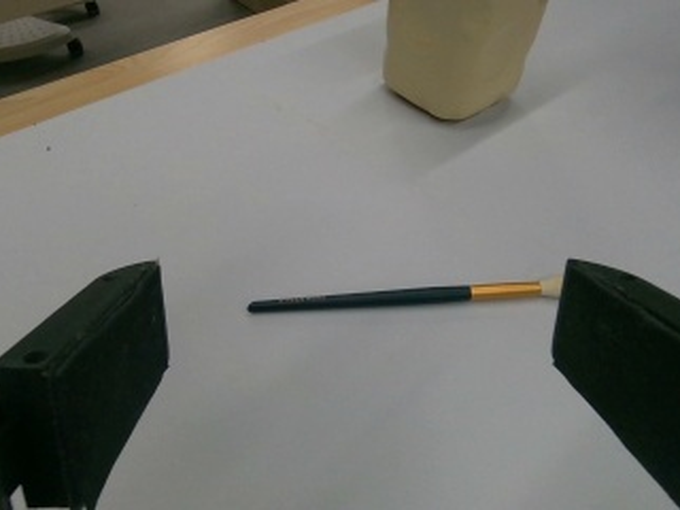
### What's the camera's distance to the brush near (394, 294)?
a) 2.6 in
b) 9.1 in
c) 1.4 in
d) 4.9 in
b

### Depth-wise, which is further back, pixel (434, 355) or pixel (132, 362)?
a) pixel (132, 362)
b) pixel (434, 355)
b

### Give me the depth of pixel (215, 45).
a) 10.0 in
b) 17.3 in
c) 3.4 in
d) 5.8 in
b

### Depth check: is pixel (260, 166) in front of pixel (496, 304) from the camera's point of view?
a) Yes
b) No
b

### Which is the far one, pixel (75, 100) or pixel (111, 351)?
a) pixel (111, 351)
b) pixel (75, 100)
b

